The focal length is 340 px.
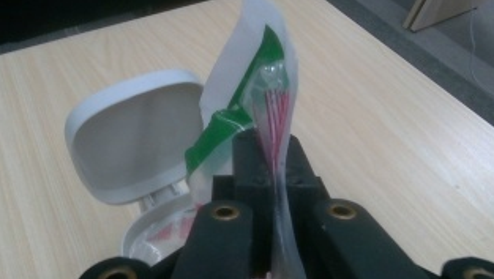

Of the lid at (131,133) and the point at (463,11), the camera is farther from the point at (463,11).
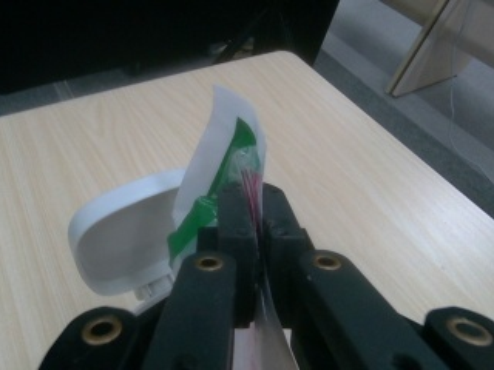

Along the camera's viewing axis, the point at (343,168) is 43.0 cm out.
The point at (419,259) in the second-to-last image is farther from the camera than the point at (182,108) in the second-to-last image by 13.8 cm.
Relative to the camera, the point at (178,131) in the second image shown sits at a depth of 41.9 cm.
